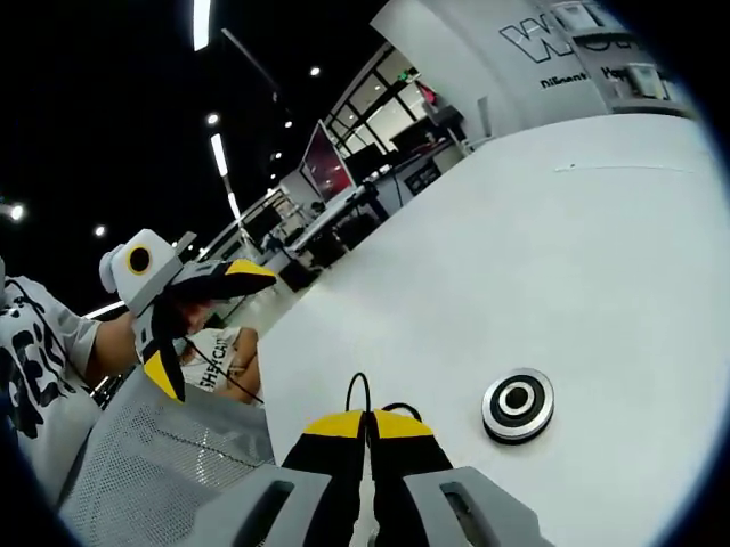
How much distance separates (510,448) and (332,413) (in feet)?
0.53

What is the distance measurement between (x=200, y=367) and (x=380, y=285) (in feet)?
2.51

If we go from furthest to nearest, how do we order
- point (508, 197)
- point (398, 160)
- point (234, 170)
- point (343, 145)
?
point (343, 145), point (234, 170), point (398, 160), point (508, 197)

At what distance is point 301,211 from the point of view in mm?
4016

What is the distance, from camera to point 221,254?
4.19 m

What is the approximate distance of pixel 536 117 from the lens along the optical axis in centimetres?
110.1

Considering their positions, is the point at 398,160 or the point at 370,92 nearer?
the point at 398,160

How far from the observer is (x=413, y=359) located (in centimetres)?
20.3

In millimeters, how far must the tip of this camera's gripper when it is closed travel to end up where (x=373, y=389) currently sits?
81

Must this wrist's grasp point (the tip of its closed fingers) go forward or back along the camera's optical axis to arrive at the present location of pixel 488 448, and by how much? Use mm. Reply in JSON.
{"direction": "back", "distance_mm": 22}

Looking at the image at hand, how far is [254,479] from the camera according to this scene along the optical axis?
46mm

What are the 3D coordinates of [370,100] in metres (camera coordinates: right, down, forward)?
(0.046, -2.904, 2.832)

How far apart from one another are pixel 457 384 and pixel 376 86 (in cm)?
384.0

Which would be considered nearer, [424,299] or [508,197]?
[424,299]

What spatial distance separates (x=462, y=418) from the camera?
131 mm

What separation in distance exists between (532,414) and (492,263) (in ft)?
0.58

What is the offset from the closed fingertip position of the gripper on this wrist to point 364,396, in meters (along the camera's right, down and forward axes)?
(-0.006, 0.031, 0.076)

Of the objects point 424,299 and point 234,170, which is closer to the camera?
point 424,299

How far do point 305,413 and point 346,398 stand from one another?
5.6 centimetres

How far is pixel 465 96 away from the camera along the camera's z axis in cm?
146.2

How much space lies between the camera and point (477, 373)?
0.15m

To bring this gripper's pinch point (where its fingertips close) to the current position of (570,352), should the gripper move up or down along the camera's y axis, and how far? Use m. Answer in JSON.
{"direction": "up", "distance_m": 0.023}

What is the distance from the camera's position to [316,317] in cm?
41.9

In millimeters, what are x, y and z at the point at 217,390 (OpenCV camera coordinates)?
(-496, 328, 640)

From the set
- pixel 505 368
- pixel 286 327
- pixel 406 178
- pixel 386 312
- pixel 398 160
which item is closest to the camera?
pixel 505 368

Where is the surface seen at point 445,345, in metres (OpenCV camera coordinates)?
(0.065, 0.046, 0.191)

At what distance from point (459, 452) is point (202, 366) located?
0.89 meters
